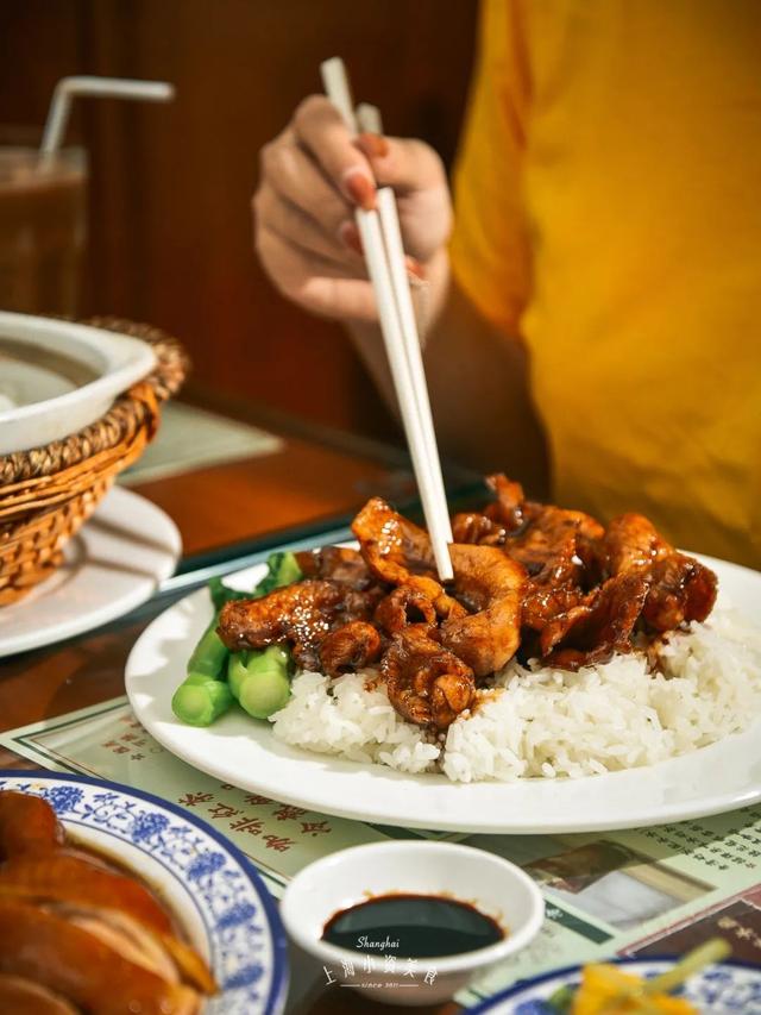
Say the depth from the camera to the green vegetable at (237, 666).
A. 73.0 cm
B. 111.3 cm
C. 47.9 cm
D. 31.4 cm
A

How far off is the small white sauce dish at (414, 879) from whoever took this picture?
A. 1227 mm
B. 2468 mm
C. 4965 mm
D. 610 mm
D

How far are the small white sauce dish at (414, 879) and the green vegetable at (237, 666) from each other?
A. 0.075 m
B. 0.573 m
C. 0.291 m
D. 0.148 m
D

